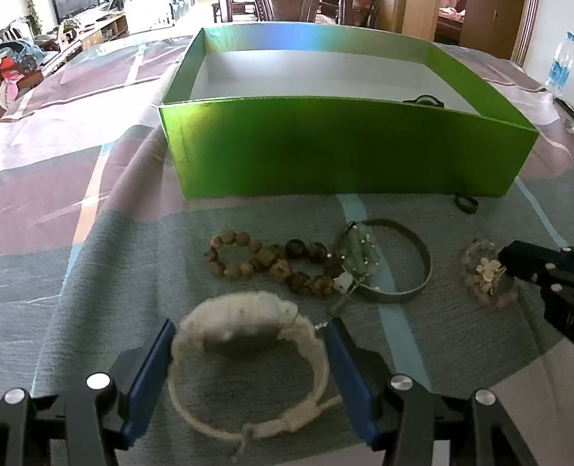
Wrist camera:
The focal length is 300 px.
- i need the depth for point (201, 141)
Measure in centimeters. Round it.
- Close to 16 centimeters.
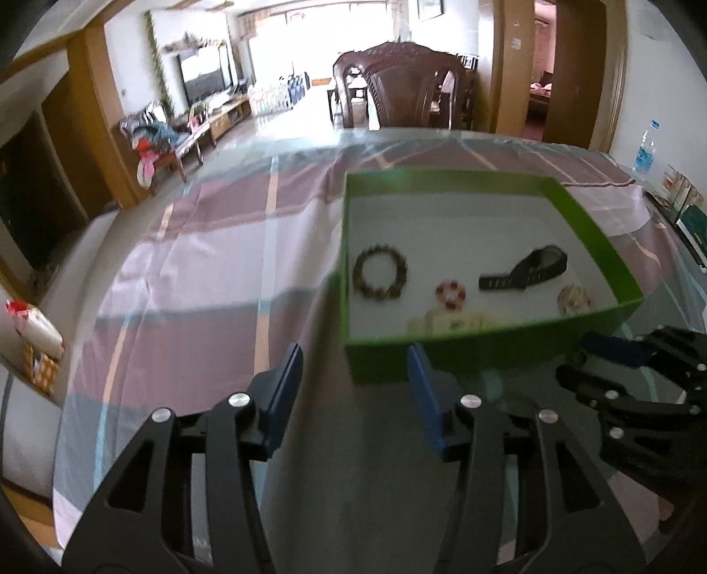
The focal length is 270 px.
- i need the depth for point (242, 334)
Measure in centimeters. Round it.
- Close to 24 centimeters.
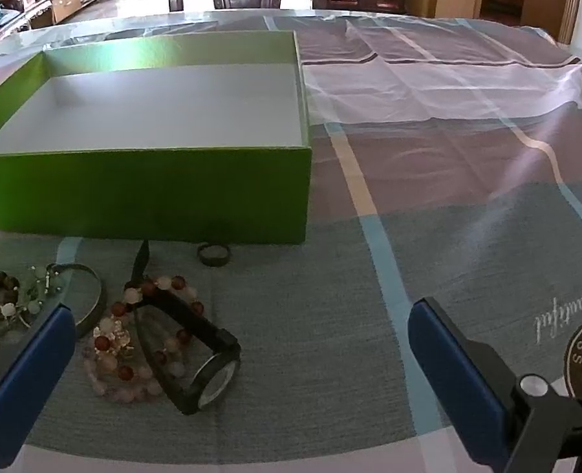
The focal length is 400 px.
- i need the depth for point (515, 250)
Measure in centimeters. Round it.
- Close to 26 centimeters.
